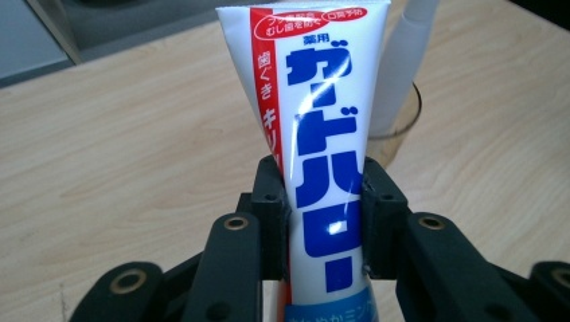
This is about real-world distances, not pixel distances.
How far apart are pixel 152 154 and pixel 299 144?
243mm

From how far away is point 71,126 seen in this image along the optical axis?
306 mm

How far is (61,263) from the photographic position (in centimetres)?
23.0

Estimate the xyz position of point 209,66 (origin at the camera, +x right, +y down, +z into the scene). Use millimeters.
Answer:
(-94, -117, 359)

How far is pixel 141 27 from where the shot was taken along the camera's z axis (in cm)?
135.9

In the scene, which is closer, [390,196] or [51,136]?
[390,196]

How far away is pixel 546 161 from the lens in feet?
0.93

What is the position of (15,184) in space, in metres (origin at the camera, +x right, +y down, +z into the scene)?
(-0.250, 0.022, 0.269)

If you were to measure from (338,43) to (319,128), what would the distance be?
0.03 m

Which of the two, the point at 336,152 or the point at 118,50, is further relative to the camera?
the point at 118,50

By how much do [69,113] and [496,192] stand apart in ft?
1.44

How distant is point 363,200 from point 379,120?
127mm

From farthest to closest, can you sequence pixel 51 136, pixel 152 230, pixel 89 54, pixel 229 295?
pixel 89 54 > pixel 51 136 > pixel 152 230 > pixel 229 295

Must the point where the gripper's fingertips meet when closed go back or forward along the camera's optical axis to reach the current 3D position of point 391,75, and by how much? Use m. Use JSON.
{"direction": "forward", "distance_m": 0.061}

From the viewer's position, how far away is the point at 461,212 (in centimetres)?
25.4

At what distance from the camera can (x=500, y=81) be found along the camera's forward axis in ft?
1.14

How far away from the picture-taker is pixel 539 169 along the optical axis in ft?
0.91

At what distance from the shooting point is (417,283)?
6.8 cm

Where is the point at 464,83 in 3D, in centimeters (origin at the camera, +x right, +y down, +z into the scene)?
(21.2, -9.2, 34.3)

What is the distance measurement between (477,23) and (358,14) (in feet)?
1.45

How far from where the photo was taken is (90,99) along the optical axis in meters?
0.33

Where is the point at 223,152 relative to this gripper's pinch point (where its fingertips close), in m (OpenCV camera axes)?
(-0.070, -0.016, 0.175)

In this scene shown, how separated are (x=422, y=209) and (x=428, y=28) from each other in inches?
6.25

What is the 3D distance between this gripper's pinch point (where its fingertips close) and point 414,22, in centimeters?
10.5

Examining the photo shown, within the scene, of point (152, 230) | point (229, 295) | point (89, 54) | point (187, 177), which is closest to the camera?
point (229, 295)

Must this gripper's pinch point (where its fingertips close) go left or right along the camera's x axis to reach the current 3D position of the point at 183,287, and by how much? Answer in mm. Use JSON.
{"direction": "left", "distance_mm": 33}

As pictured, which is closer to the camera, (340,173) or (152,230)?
(340,173)
